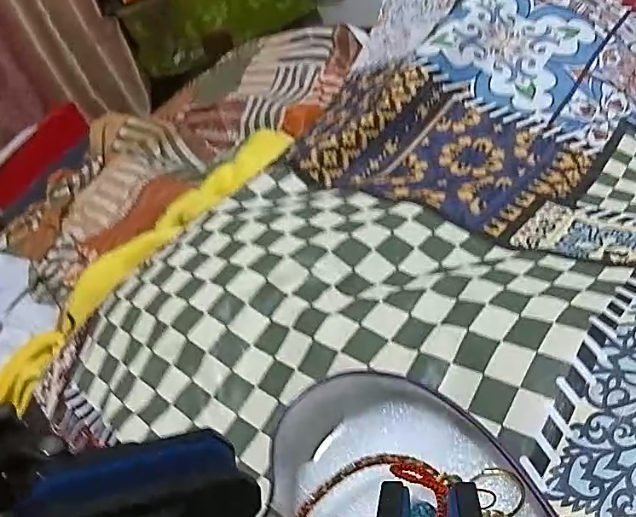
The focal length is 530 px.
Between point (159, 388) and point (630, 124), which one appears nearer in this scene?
point (159, 388)

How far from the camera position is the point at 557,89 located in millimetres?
347

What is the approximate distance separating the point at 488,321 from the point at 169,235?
0.925 ft

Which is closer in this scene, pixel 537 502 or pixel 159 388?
pixel 537 502

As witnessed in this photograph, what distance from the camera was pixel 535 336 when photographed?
7.06 inches

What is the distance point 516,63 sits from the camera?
0.367 meters

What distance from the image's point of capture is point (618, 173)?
296 millimetres

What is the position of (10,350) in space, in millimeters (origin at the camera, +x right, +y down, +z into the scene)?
(-406, 94, 599)

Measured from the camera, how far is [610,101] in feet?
1.075

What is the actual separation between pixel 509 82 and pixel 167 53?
4.603 feet

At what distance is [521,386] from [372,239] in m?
0.115

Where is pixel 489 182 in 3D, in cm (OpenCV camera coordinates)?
(9.9, -4.8, 30.0)

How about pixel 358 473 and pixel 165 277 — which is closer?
pixel 358 473

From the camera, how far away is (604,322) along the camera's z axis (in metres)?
0.172

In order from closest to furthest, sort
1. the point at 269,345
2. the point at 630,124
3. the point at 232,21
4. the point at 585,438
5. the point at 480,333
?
the point at 585,438 → the point at 480,333 → the point at 269,345 → the point at 630,124 → the point at 232,21

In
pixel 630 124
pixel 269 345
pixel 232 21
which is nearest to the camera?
pixel 269 345

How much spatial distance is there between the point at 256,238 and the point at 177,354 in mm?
74

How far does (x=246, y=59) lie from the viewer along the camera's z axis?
1.019 m

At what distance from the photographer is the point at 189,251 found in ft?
0.960

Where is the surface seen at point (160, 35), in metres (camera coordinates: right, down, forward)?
(-0.493, -0.688, 1.459)

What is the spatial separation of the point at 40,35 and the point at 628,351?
1830 millimetres

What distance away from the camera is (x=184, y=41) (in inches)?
55.79

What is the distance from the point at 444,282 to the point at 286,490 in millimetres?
115
